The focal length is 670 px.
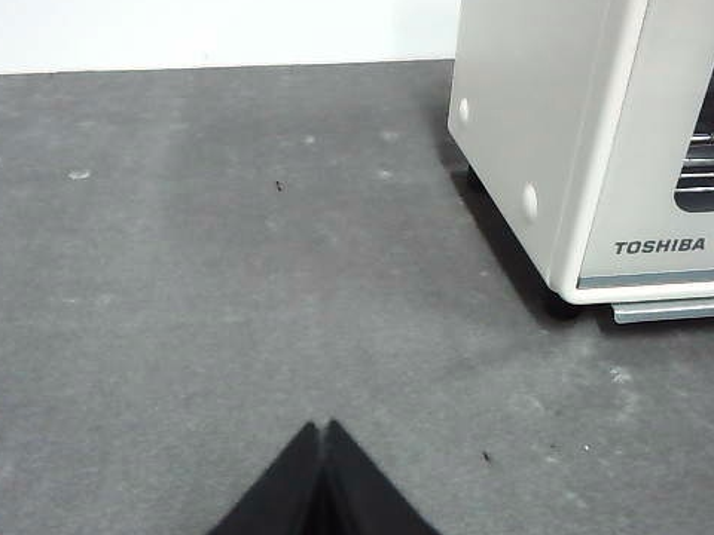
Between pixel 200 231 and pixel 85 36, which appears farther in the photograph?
pixel 85 36

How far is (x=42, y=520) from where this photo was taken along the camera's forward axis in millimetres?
240

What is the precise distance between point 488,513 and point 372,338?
0.108 m

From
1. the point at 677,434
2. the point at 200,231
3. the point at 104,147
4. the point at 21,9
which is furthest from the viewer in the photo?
the point at 21,9

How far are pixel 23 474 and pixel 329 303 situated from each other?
0.165m

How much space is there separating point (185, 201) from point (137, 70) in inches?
12.28

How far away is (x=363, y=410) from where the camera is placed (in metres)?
0.291

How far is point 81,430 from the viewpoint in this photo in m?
0.278

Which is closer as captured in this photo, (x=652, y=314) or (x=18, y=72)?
(x=652, y=314)

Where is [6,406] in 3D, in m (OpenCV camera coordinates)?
(-0.153, 0.061, 0.288)

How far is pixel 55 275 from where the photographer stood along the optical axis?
1.233 feet

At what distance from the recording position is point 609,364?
1.054ft

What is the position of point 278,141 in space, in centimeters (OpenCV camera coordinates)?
(-6.3, -10.1, 54.3)

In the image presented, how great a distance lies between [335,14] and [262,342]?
0.474 metres

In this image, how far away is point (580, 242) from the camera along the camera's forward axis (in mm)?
302

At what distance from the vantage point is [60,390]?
0.978 ft

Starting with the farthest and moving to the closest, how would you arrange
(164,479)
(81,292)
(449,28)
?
1. (449,28)
2. (81,292)
3. (164,479)

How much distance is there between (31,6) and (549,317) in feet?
1.907

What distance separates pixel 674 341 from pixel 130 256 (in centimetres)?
29.7

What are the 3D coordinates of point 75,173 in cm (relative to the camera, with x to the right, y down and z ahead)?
(-20.7, -7.0, 49.0)

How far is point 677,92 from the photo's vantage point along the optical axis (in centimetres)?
26.6

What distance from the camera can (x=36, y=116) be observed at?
0.584m

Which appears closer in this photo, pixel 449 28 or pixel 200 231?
pixel 200 231
